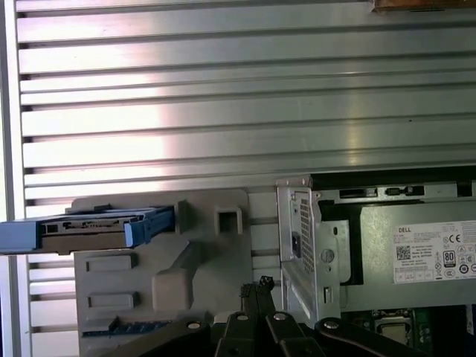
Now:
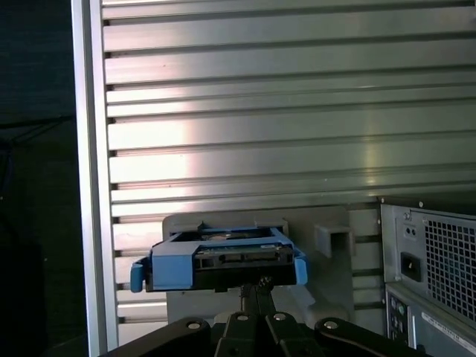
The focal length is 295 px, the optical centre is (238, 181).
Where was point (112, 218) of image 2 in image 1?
[26, 200]
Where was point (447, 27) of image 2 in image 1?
[343, 21]
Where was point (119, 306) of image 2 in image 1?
[32, 284]
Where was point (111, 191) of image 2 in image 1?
[24, 175]
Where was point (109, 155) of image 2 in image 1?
[23, 141]
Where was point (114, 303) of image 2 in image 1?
[27, 282]
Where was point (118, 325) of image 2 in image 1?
[31, 303]
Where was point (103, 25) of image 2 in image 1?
[17, 17]
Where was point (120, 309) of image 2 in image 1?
[34, 287]
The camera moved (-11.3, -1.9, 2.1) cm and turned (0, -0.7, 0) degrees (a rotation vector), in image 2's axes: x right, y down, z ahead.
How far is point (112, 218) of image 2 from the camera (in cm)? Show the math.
Same point in image 1: (26, 200)
Lens distortion: small
With the camera's turn undone = (26, 200) rotated by (0, 0.7, 0) degrees = (31, 200)
Disparity in x = 31 - 112 = -81 px
Pixels from centre = 31 - 238 = -207 px
Depth = (focal length * move right - pixels from centre * move ahead) / disparity = (295 * (-11.3) - (-207) * 2.1) / (-81) = (-3333.5 - (-434.7)) / (-81) = -2898.8 / (-81) = 35.8 cm
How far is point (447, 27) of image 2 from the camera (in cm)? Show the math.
Same point in image 1: (343, 21)
Lens distortion: small
With the camera's turn undone = (343, 21) rotated by (0, 0.7, 0) degrees = (347, 20)
Disparity in x = 347 - 447 = -100 px
Pixels from centre = 347 - 238 = 109 px
Depth = (focal length * move right - pixels from centre * move ahead) / disparity = (295 * (-11.3) - 109 * 2.1) / (-100) = (-3333.5 - 228.9) / (-100) = -3562.4 / (-100) = 35.6 cm
